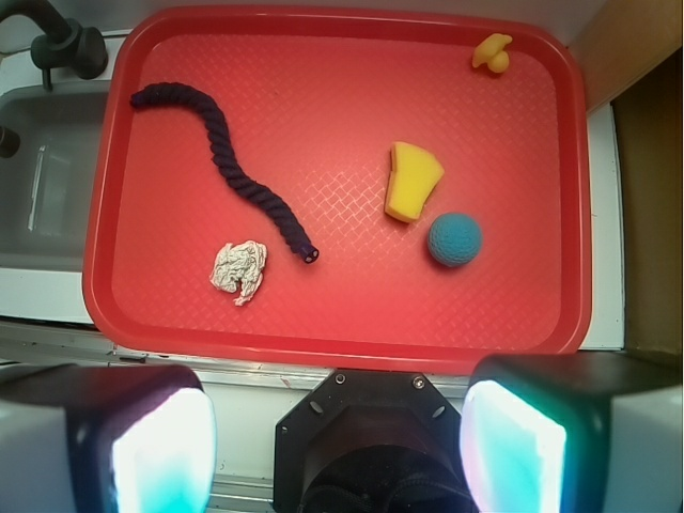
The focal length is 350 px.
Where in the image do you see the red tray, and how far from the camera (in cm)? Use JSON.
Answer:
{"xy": [342, 331], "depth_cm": 29.8}

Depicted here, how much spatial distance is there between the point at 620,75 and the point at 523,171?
11.2 cm

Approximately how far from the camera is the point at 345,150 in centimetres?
31.3

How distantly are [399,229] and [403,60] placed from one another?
0.162m

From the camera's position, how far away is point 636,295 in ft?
0.963

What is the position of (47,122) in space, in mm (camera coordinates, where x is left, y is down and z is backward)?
(291, -146, -343)

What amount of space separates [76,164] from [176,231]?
0.140 m

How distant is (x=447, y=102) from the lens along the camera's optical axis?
0.318m

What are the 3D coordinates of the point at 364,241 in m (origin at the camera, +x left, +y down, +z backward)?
(-0.035, -0.018, -0.306)

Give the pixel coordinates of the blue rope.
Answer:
(230, 176)

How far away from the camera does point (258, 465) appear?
0.292 meters

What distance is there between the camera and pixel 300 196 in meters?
0.309

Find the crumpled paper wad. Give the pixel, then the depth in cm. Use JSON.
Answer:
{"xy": [239, 270], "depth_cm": 28.8}

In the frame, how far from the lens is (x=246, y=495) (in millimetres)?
289

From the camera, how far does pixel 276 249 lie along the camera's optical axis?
30.5cm

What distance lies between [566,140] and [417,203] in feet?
0.522

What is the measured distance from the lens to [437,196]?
0.308 m
